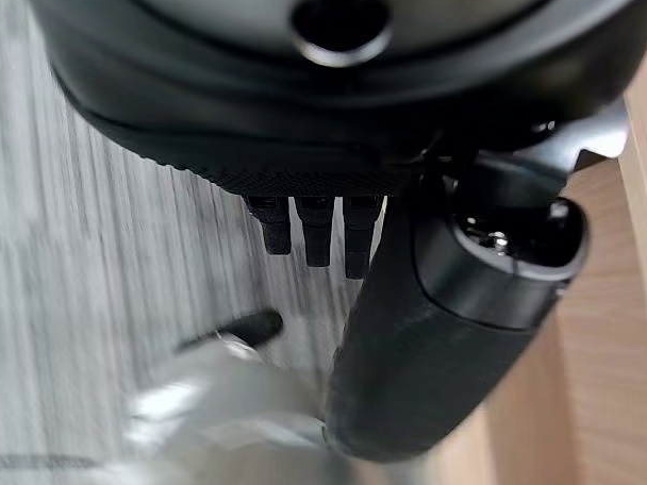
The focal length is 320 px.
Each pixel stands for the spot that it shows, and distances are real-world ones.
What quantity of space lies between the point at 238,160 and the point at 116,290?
1.889 ft

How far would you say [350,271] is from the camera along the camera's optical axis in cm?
17.4

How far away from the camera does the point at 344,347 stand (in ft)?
0.365

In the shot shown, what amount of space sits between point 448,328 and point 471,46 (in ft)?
0.178

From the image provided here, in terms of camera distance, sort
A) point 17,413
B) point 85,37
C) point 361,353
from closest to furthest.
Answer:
point 85,37 → point 361,353 → point 17,413

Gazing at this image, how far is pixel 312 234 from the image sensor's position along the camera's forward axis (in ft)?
0.558

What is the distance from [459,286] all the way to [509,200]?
0.063ft

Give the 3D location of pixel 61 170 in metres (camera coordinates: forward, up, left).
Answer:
(0.543, 0.114, 0.417)

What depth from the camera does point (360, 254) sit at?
16.0 cm

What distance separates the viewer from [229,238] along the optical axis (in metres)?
0.574

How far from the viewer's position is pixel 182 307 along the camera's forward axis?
548mm

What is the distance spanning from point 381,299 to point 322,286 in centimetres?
51.6

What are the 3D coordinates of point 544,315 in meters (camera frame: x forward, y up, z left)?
(0.065, -0.015, -0.046)

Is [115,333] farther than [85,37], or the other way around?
[115,333]

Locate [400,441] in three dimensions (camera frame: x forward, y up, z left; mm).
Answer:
(108, -68, -26)

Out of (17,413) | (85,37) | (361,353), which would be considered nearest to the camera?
(85,37)

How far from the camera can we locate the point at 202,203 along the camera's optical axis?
57.3 centimetres

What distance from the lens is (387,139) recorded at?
5.8cm

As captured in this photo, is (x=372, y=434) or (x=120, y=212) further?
(x=120, y=212)

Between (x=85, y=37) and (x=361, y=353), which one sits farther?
(x=361, y=353)

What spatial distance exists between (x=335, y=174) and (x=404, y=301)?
34 mm

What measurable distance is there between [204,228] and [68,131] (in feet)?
0.851

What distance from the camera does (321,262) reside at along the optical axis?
196mm
